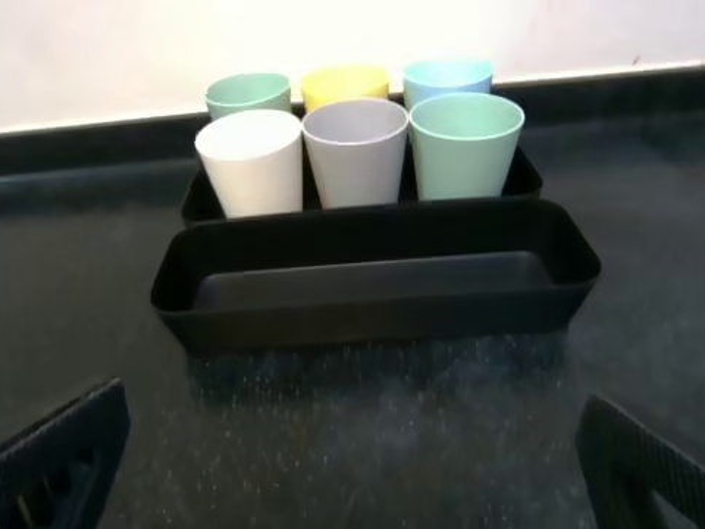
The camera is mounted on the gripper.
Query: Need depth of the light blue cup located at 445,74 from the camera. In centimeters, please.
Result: The light blue cup located at 445,74 sits about 41.1 cm away.
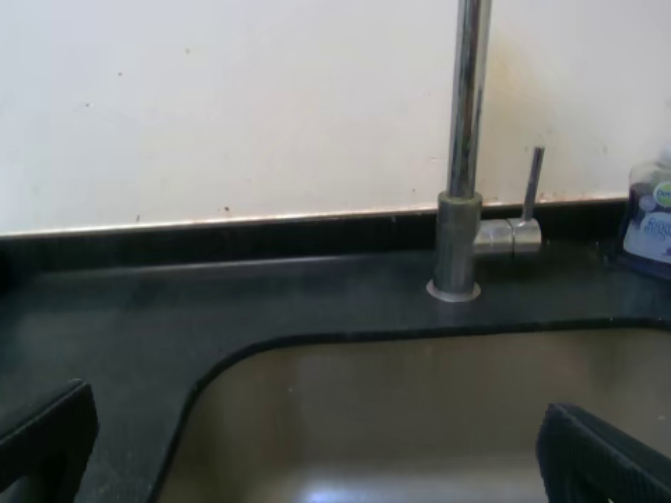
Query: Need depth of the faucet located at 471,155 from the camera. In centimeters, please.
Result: The faucet located at 471,155 sits about 37.9 cm away.
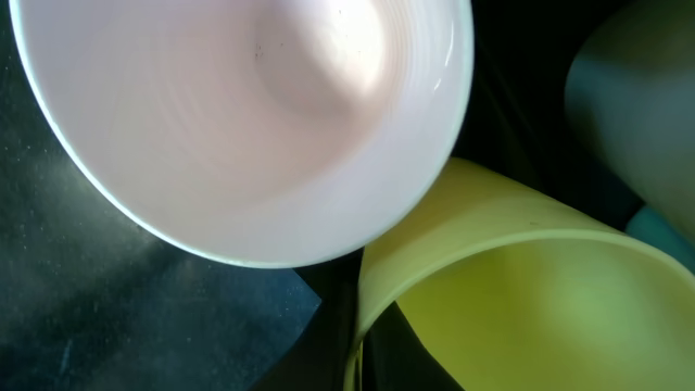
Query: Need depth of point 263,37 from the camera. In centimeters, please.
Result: Point 263,37 sits about 11.7 cm away.
